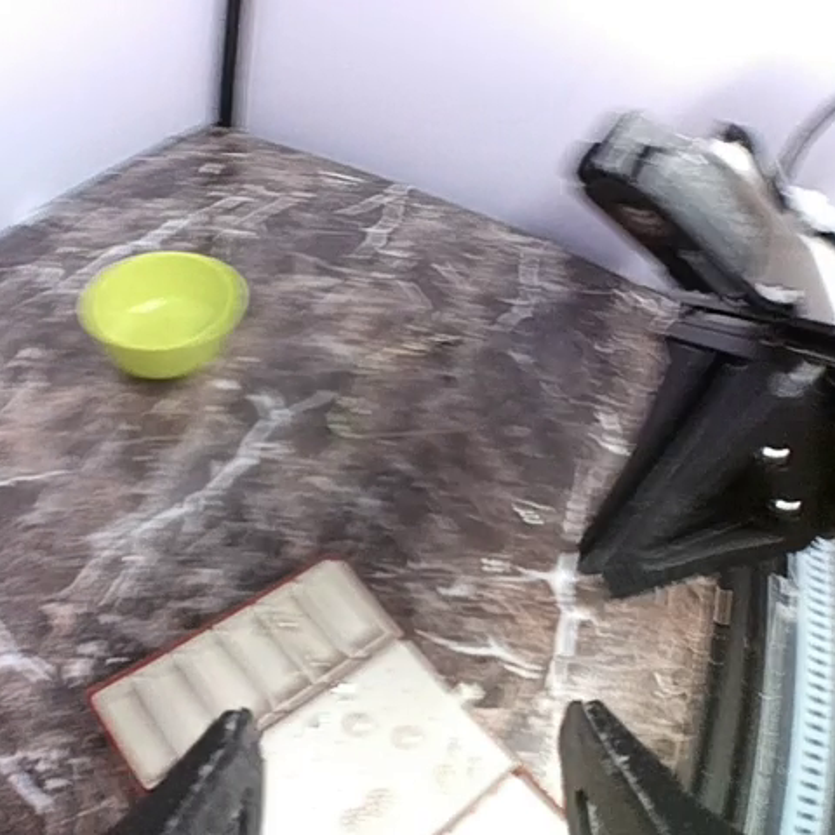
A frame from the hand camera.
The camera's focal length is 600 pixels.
end effector to the bowl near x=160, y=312 axial	367 mm
left or right from the fingertips to the bowl	left
